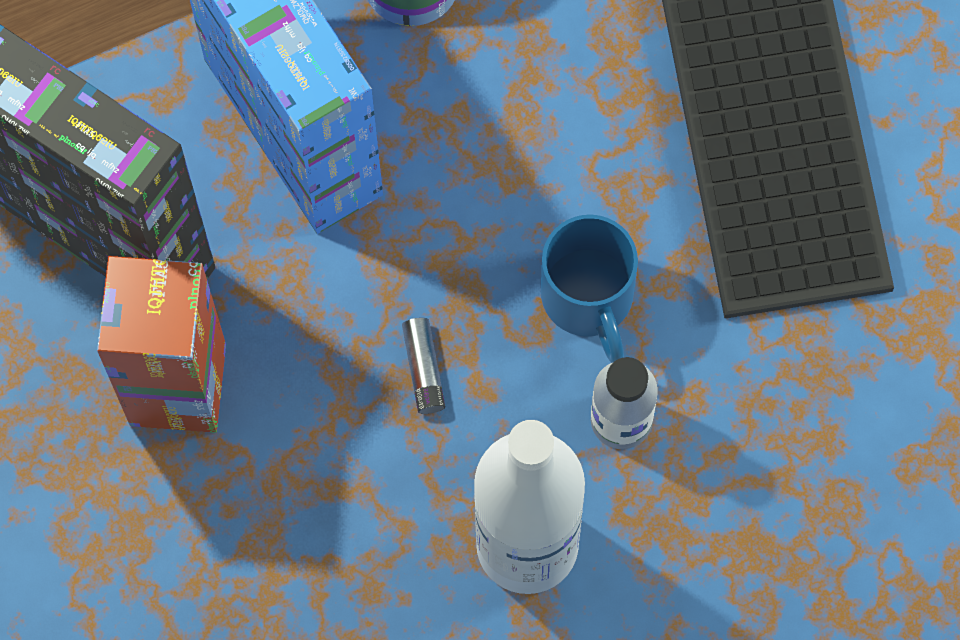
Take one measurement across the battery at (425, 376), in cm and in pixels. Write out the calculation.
Real size ≈ 7.4 cm
Endpoints: (414, 318), (432, 412)
Size in pixels = √((432 − 414)² + (412 − 318)²) = 96 px
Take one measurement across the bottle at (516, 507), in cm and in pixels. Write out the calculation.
Real size ≈ 7.3 cm
Endpoints: (475, 507), (582, 507)
Size in pixels = 582 − 475 = 107 px
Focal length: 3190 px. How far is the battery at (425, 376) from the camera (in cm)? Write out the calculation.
Distance from the camera = focal length × real size ÷ size in pixels = 3190 × 7.4 ÷ 96 = 245.9 cm
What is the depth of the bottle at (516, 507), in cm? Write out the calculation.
Distance from the camera = focal length × real size ÷ size in pixels = 3190 × 7.3 ÷ 107 = 217.6 cm
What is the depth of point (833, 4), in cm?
247.7
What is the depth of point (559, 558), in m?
2.27
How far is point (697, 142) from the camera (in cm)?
244.3
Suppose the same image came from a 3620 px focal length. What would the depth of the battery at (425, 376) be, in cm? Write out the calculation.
Distance from the camera = focal length × real size ÷ size in pixels = 3620 × 7.4 ÷ 96 = 279.0 cm
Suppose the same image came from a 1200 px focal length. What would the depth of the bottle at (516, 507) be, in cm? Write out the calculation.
Distance from the camera = focal length × real size ÷ size in pixels = 1200 × 7.3 ÷ 107 = 81.9 cm
